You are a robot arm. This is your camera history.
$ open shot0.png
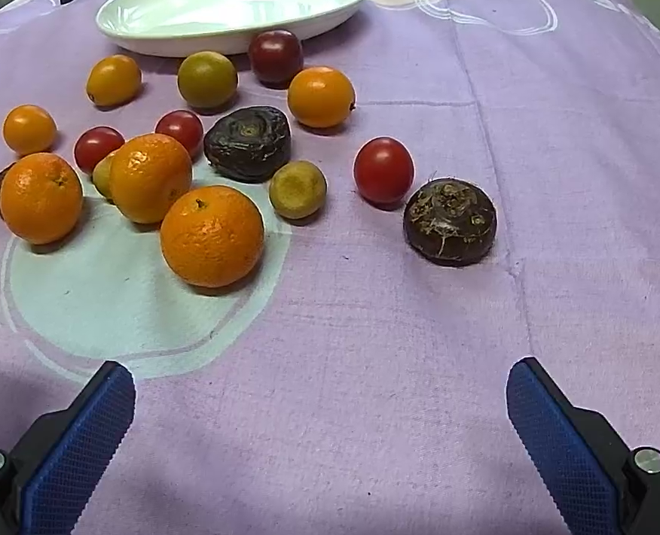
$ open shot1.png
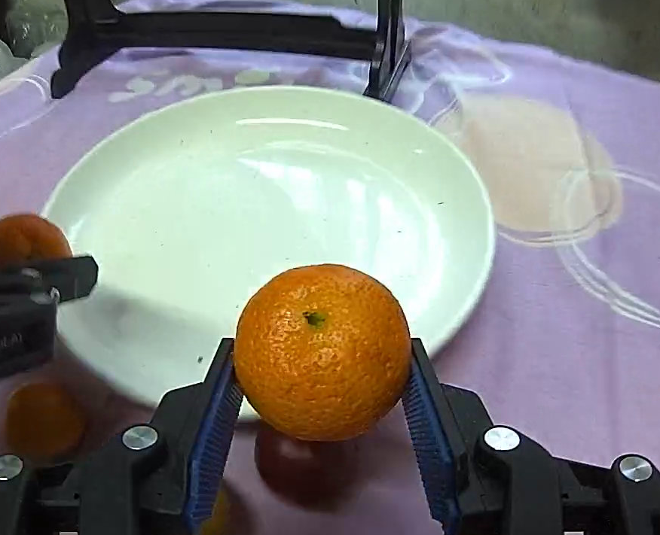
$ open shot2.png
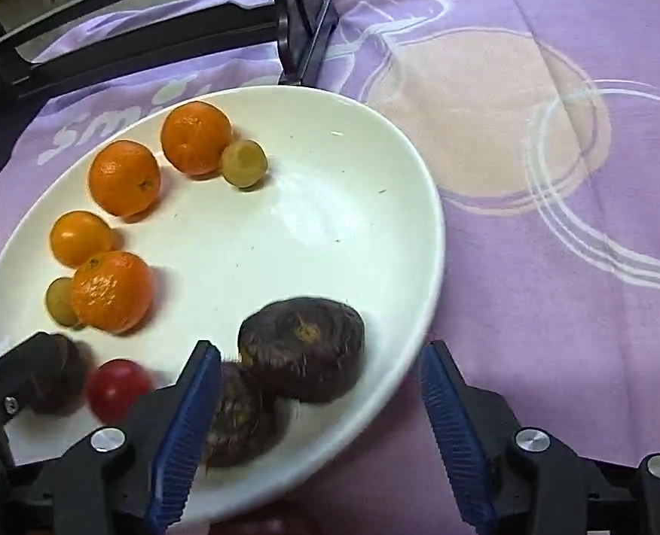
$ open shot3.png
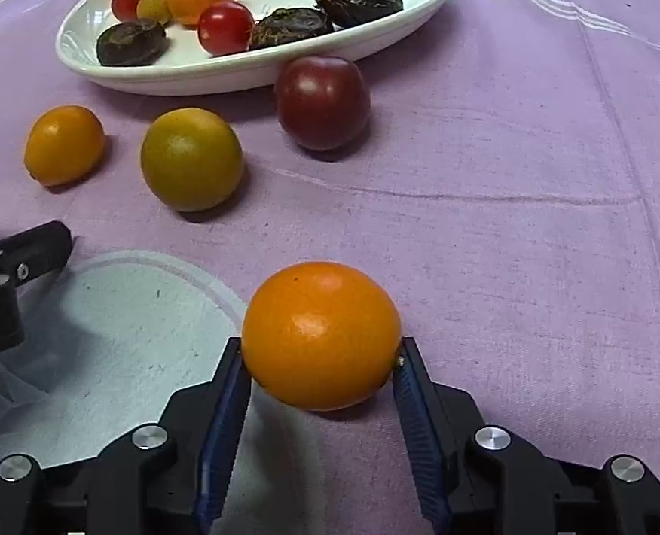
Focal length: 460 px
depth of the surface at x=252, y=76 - 17.9 cm.
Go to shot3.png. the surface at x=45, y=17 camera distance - 32.5 cm.
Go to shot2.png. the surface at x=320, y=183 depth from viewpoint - 24.5 cm.
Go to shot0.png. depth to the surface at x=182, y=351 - 17.2 cm.
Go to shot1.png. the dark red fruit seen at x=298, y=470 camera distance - 15.3 cm.
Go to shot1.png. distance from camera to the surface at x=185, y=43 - 41.2 cm.
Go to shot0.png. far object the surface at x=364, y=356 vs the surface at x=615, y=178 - The surface at x=615, y=178.
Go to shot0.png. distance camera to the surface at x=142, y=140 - 19.8 cm.
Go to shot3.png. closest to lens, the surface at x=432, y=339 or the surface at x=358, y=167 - The surface at x=432, y=339.
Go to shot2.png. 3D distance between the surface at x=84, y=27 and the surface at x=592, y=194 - 61.6 cm.
